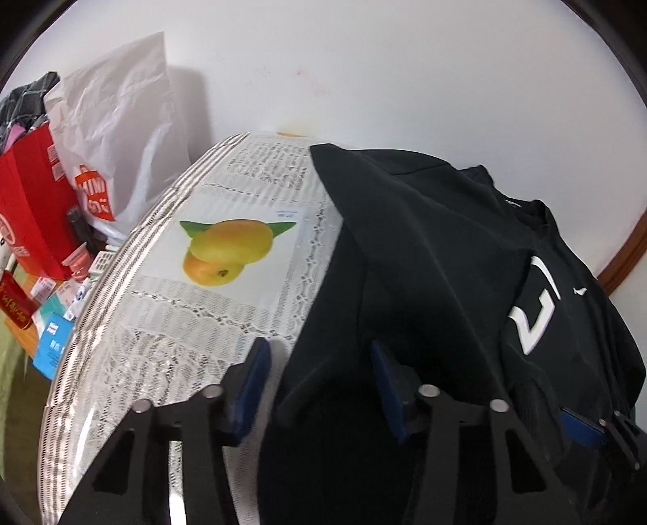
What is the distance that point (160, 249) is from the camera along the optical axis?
15.0 centimetres

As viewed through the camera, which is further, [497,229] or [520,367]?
[497,229]

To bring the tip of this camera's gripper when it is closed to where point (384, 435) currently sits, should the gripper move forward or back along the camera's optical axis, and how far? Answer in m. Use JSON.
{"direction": "back", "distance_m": 0.028}

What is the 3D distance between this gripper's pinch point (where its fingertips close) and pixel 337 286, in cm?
4.0

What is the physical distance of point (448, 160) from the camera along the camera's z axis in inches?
11.94

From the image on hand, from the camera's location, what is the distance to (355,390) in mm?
116

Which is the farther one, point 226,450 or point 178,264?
point 178,264

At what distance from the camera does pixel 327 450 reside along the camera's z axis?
0.098m

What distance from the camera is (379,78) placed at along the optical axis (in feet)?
0.769

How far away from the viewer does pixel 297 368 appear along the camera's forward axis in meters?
0.121

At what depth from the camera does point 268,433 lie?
0.326ft

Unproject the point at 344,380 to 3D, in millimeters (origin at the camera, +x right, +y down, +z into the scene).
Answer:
(13, 51, 118)

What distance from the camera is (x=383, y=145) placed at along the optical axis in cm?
30.7

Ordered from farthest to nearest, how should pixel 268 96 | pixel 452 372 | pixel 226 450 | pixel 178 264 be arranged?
pixel 268 96
pixel 178 264
pixel 452 372
pixel 226 450

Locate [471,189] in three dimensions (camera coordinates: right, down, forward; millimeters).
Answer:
(198, -119, 265)

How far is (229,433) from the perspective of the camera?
6.4 cm

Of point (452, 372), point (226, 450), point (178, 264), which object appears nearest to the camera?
point (226, 450)

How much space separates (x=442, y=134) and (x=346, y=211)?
0.815 ft

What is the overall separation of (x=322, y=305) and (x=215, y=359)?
2.67 inches

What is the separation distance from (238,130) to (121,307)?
0.308 metres

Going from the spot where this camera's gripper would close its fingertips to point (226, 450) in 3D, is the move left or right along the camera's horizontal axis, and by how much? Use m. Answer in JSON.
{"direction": "left", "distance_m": 0.043}

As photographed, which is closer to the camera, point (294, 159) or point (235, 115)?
point (294, 159)

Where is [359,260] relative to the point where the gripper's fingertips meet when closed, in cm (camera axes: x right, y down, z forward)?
(2.7, -4.8, 3.2)

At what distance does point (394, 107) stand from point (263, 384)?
0.344 m

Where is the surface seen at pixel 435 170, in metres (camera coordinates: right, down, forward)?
(0.141, -0.133, 0.257)

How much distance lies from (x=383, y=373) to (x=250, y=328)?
7.6cm

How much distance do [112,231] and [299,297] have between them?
357 mm
